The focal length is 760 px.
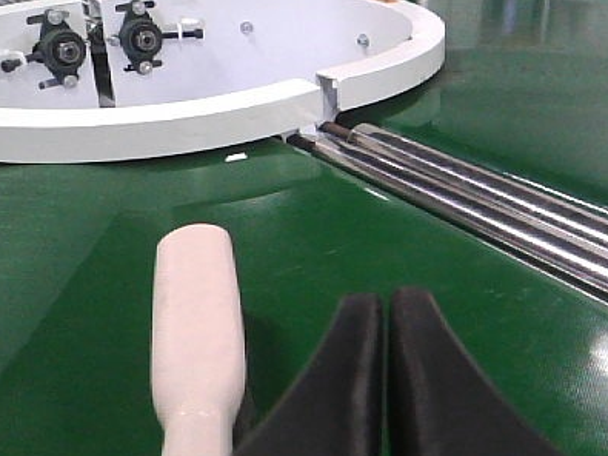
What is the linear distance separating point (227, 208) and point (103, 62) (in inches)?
25.37

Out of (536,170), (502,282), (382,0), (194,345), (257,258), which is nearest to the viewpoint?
(194,345)

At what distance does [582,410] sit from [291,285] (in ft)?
0.617

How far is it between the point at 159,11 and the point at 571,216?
2.581ft

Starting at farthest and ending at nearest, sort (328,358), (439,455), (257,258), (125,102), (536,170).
(125,102) > (536,170) > (257,258) > (328,358) > (439,455)

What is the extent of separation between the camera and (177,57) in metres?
1.149

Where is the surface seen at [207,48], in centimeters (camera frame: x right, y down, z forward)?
(-14.6, -27.0, 114.8)

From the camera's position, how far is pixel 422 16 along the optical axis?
0.941 meters

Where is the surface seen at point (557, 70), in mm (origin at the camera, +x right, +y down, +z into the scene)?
(302, -188, 875)

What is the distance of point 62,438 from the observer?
14.92 inches

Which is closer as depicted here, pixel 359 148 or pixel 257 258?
pixel 257 258

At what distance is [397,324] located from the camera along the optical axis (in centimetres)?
10.8

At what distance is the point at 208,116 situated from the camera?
2.141 feet

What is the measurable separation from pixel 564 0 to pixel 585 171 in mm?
715

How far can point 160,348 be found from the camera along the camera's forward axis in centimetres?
35.5

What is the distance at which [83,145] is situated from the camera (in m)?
0.633

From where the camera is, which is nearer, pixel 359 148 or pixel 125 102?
pixel 359 148

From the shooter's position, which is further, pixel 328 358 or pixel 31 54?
pixel 31 54

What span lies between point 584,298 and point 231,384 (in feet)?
0.740

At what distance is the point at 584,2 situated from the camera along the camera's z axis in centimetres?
120.5

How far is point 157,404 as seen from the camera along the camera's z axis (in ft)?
1.062

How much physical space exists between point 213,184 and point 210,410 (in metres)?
0.334

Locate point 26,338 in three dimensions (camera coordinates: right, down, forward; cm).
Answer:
(-15.2, 6.0, 45.0)
